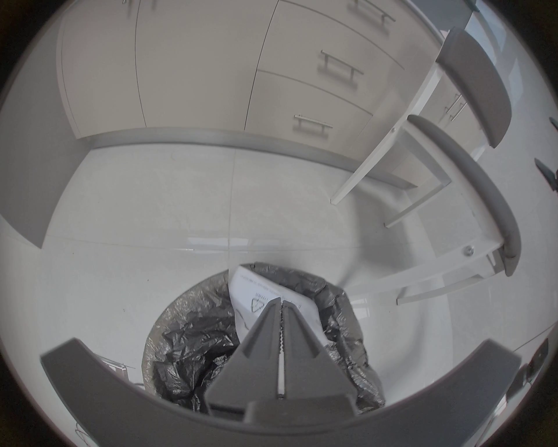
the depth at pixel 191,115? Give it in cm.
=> 39.7 cm.
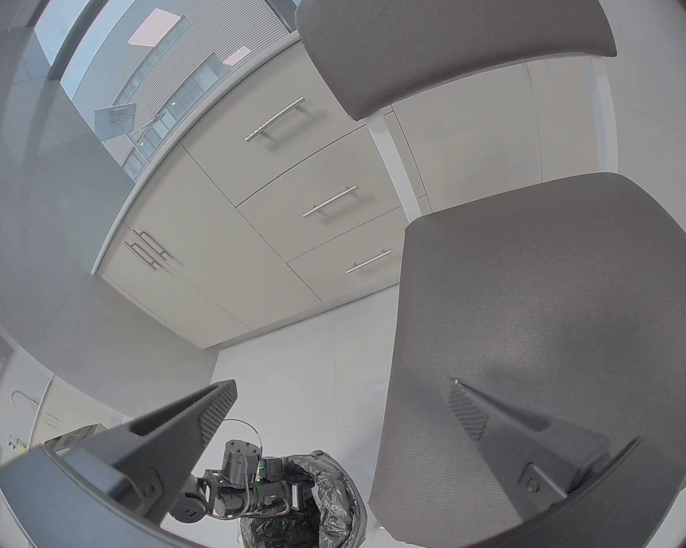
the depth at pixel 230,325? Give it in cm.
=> 86.9 cm.
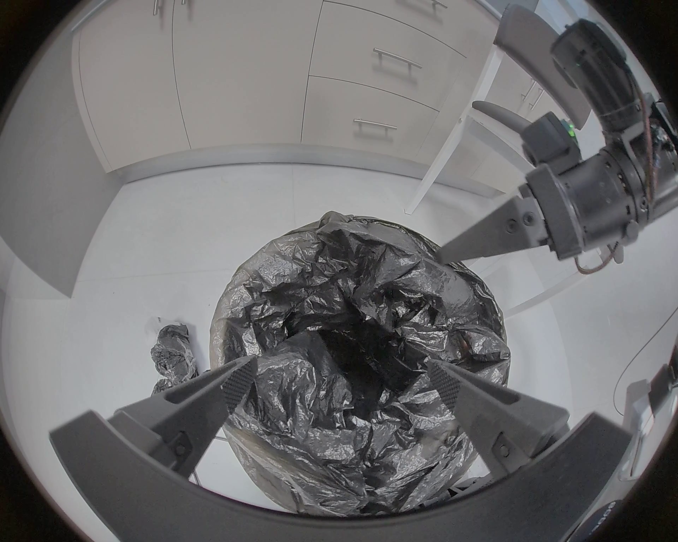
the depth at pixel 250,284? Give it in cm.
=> 14.2 cm.
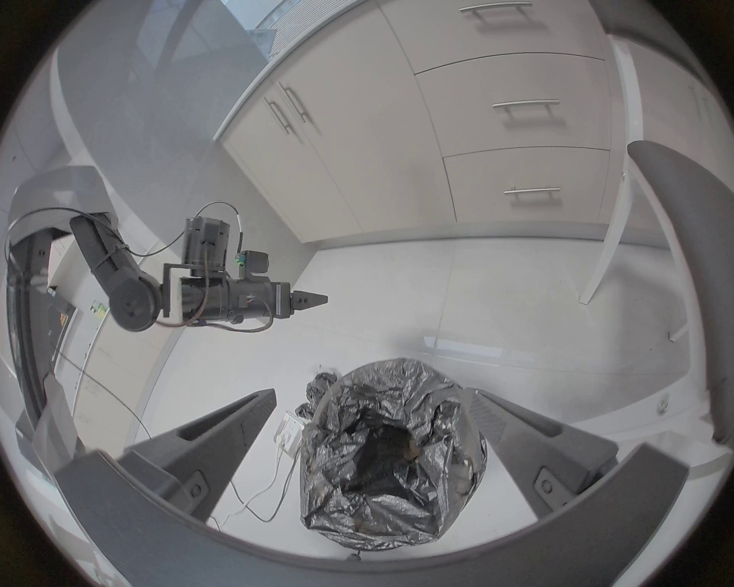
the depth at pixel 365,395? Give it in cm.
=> 28.4 cm.
